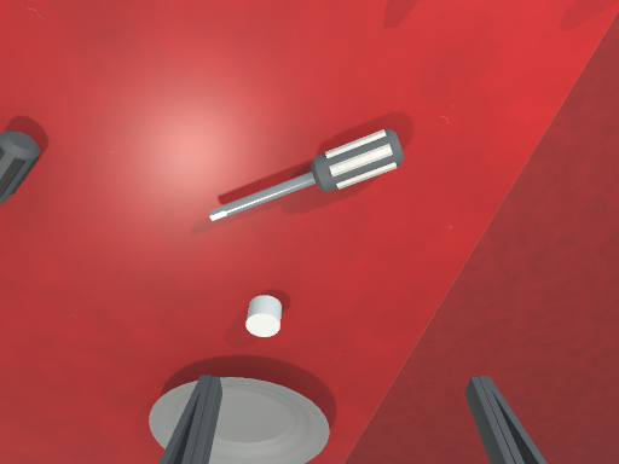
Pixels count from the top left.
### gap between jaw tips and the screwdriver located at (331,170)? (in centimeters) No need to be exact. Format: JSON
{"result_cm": 12}

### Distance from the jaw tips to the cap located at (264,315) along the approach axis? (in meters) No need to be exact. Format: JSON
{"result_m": 0.13}

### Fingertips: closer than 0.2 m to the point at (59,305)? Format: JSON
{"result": false}

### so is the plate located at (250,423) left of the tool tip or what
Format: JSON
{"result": true}

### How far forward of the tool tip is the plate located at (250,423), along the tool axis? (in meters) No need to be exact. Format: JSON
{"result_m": 0.14}

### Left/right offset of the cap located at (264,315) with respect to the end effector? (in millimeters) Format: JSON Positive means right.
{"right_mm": -39}

